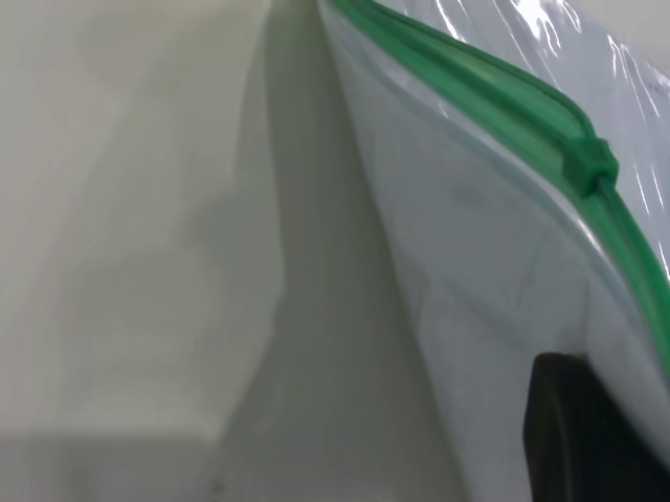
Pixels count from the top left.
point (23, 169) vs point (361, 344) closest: point (23, 169)
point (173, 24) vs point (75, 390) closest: point (75, 390)
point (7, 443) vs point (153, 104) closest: point (7, 443)
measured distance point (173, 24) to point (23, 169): 8cm
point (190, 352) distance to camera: 21cm
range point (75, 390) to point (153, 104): 11cm
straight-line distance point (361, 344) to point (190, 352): 7cm
